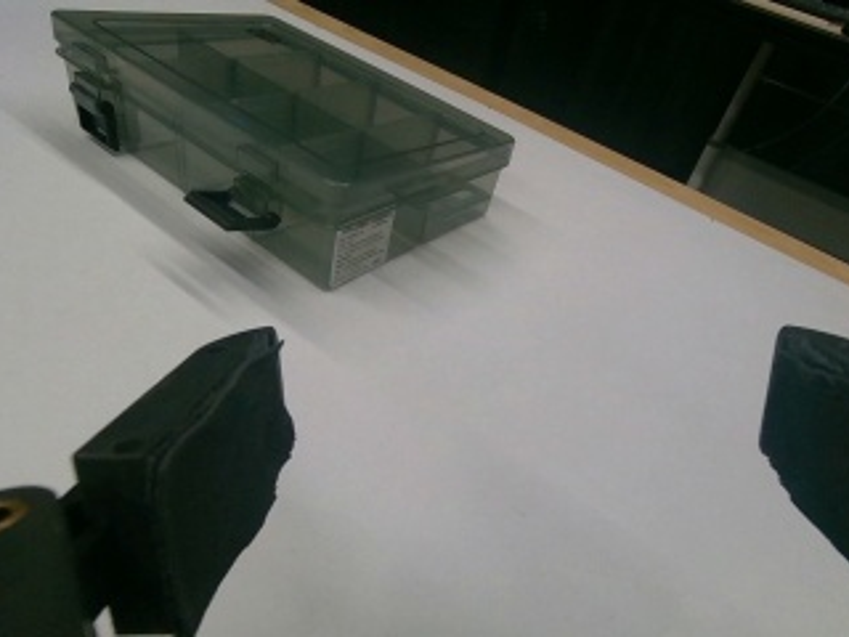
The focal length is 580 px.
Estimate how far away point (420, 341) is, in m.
0.236
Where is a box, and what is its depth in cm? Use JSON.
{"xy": [242, 128], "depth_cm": 23.0}
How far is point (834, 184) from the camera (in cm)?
156.4
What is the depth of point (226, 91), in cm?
31.8
